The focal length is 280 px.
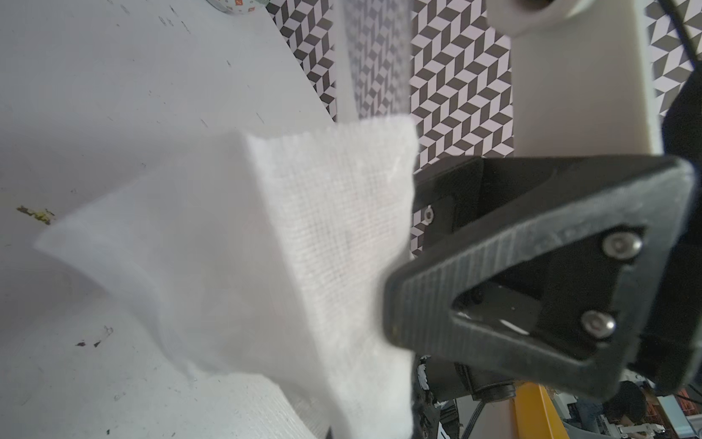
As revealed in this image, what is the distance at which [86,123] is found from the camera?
22.4cm

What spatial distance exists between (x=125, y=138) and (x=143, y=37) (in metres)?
0.13

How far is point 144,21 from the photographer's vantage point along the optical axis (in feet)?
1.06

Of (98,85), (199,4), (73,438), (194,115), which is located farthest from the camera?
(199,4)

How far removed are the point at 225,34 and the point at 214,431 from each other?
46.6 centimetres

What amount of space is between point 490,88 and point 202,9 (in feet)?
1.60

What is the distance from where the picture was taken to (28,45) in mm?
221

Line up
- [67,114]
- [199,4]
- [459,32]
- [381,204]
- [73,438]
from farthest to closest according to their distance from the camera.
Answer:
[459,32]
[199,4]
[67,114]
[73,438]
[381,204]

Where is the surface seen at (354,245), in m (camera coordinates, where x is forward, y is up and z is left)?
(0.061, -0.006, -0.001)

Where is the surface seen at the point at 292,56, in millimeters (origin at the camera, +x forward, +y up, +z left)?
(596, 303, 116)

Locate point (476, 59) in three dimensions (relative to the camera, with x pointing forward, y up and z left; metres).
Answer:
(0.544, 0.274, -0.232)

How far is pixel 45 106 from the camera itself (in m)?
0.21

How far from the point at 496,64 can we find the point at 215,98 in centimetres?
48.2

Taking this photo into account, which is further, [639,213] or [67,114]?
[67,114]

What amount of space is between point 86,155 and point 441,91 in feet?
1.81

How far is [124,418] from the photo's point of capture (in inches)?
6.25

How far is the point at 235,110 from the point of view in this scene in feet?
1.23

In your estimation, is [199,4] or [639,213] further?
[199,4]

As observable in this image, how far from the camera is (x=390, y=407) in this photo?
69mm

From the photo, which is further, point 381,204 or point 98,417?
point 98,417

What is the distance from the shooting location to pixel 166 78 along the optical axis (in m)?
0.31

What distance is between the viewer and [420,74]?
1.896ft

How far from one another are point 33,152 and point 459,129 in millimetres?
593
